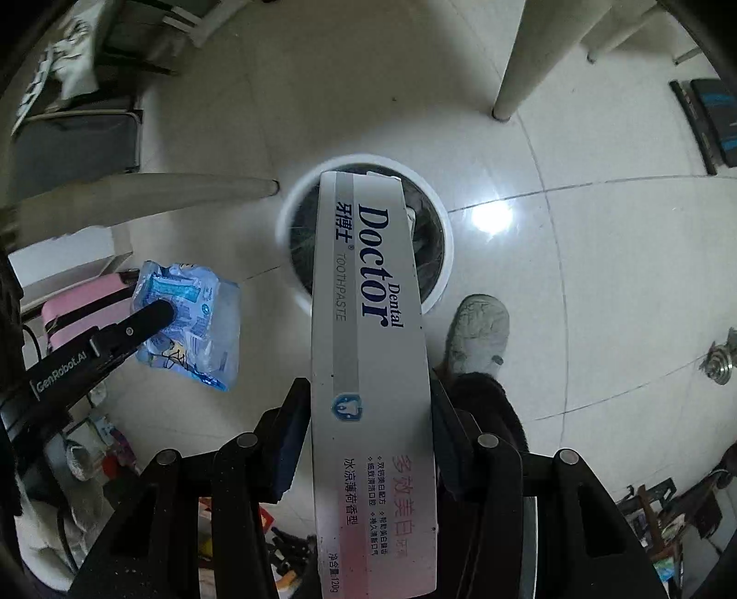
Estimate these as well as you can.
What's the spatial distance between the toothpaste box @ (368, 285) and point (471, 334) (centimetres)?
48.9 cm

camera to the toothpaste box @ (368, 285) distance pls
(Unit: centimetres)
11.6 cm

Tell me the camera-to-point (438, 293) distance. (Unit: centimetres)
32.5 cm

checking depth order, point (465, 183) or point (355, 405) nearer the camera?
Point (355, 405)

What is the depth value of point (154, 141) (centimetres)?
66.4 cm

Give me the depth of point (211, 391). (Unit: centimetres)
93.0 cm

